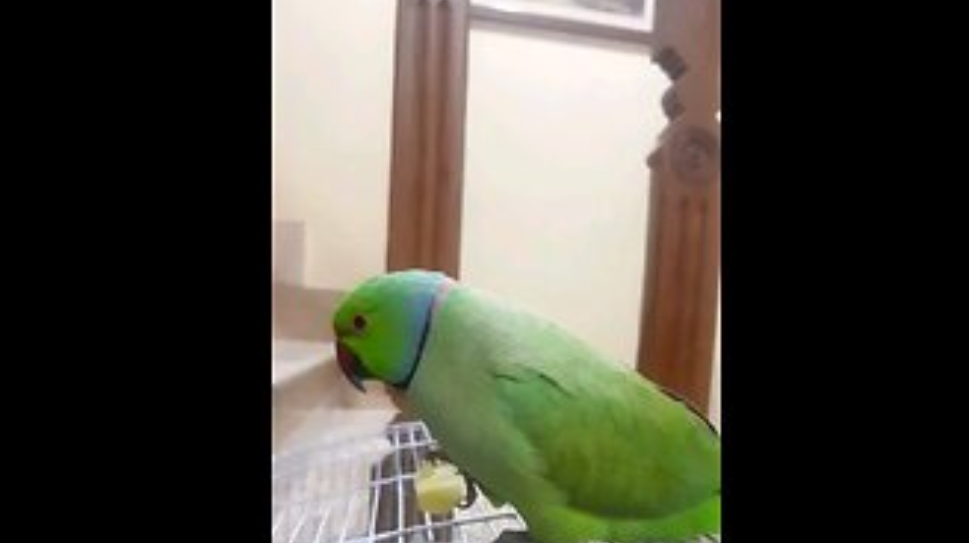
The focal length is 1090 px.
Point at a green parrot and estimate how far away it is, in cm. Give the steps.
Location: (533, 417)
Edges: (344, 299), (719, 529)
Size in the image = sqrt((719 - 344)^2 + (529 - 299)^2) = 440 px
Actual size: about 18.5 cm
Depth = focal length * actual size / size in the image = 1090 * 18.5 / 440 = 45.8 cm
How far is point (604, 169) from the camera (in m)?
0.470
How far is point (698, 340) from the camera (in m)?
0.481
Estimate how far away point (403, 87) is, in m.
0.452
